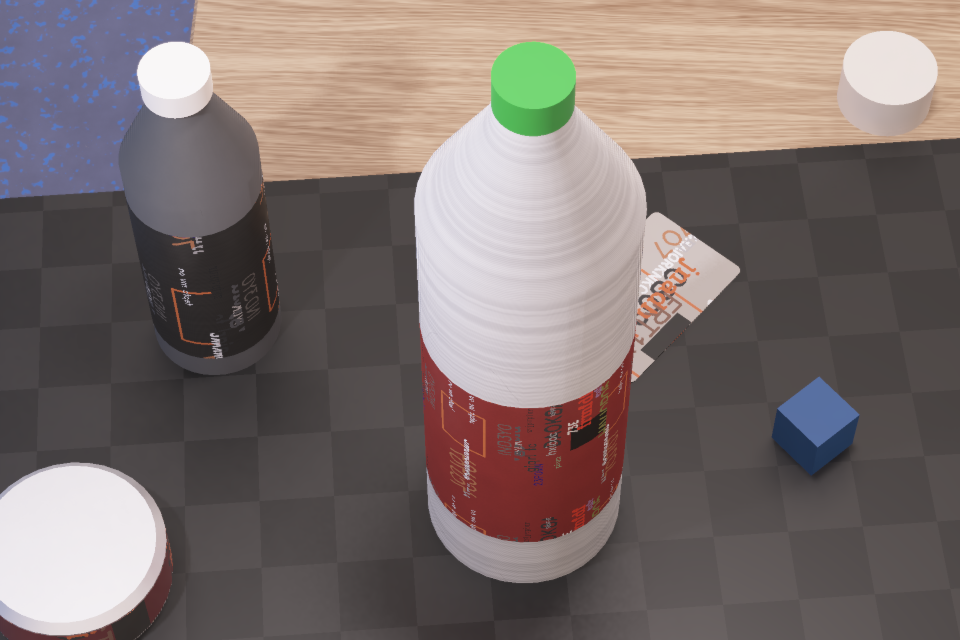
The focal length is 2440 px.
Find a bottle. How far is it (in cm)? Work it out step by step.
Pixel: (199, 217)
Opposite edges: (131, 222), (264, 194)
Size in pixels = √((264 − 131)² + (222 − 194)²) = 136 px
Physical size ≈ 5.9 cm
Depth = focal length × physical size ÷ size in pixels = 2440 × 5.9 ÷ 136 = 105.9 cm
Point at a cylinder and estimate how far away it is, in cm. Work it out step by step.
Pixel: (887, 83)
Opposite edges: (873, 134), (899, 32)
Size in pixels = √((899 − 873)² + (134 − 32)²) = 105 px
Physical size ≈ 5.4 cm
Depth = focal length × physical size ÷ size in pixels = 2440 × 5.4 ÷ 105 = 125.5 cm
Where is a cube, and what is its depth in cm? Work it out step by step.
Pixel: (815, 425)
Opposite edges: (787, 452), (841, 399)
Size in pixels = √((841 − 787)² + (452 − 399)²) = 76 px
Physical size ≈ 3.6 cm
Depth = focal length × physical size ÷ size in pixels = 2440 × 3.6 ÷ 76 = 115.6 cm
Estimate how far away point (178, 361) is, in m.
1.153
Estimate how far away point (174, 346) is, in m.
1.142
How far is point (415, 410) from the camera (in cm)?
114.3
